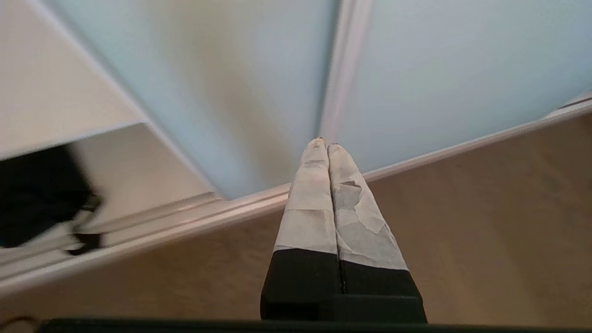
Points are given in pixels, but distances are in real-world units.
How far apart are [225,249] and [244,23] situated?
2.559 ft

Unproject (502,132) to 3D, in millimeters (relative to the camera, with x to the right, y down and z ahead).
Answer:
(763, -136, 1100)

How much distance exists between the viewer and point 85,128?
0.492m

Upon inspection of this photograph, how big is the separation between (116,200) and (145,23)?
794 mm

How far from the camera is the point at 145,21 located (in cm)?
30.7

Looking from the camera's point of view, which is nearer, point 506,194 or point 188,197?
point 188,197

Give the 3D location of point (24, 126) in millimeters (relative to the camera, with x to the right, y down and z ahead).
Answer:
(-457, -72, 488)

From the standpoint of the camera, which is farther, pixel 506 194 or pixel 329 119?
pixel 506 194

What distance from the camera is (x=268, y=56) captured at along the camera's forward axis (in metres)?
0.409

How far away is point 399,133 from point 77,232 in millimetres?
975

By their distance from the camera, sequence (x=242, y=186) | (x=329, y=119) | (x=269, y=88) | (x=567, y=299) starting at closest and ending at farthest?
1. (x=269, y=88)
2. (x=329, y=119)
3. (x=242, y=186)
4. (x=567, y=299)

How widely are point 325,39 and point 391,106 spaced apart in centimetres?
25.2

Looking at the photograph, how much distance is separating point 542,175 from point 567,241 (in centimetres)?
24.8

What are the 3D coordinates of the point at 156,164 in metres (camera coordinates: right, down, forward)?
(-0.471, -0.013, 0.984)

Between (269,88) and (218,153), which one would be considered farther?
(218,153)

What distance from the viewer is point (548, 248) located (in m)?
1.010

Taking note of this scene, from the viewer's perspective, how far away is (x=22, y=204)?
849 mm

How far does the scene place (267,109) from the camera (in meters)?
0.528

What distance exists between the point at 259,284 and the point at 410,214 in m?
0.565

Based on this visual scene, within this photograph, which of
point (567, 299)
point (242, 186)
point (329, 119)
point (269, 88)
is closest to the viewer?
point (269, 88)

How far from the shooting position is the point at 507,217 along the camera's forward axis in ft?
3.454

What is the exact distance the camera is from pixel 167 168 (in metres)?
0.981

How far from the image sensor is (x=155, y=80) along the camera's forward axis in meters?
0.383
